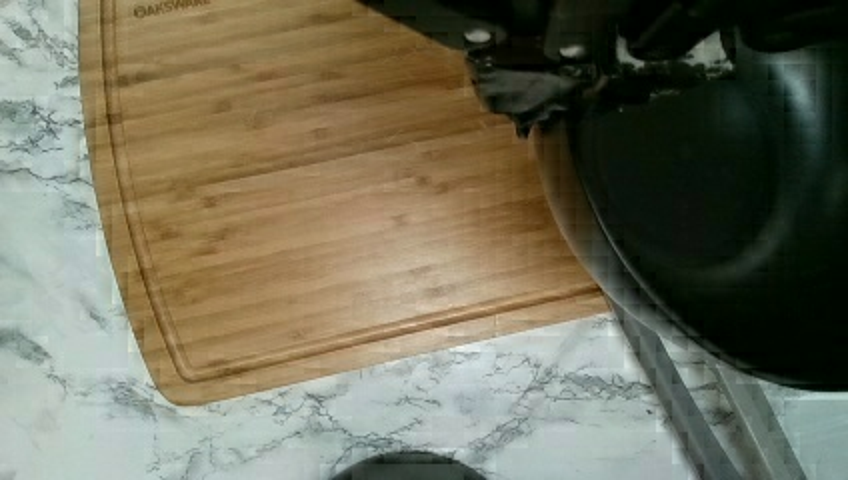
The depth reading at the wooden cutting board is 398 mm.
